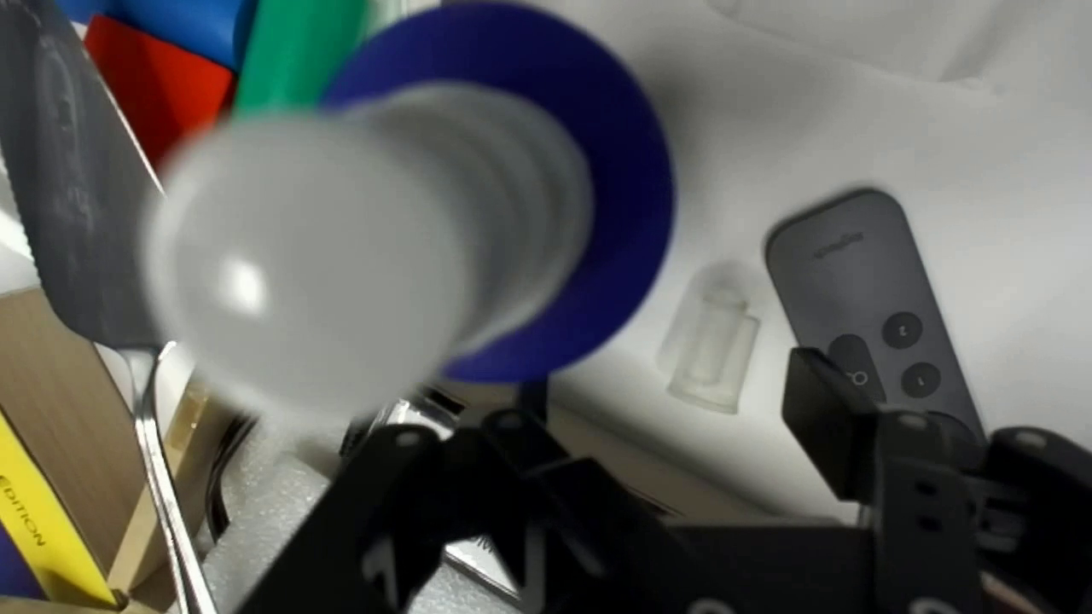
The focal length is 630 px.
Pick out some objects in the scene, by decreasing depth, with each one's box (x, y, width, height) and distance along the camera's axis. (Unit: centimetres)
clear plastic tube: [659, 285, 101, 129]; 22.6 cm
gray remote control: [766, 190, 219, 252]; 21.1 cm
green plastic object: [234, 0, 136, 117]; 18.0 cm
red block: [84, 14, 151, 154]; 17.9 cm
metal cake server: [0, 0, 216, 614]; 15.8 cm

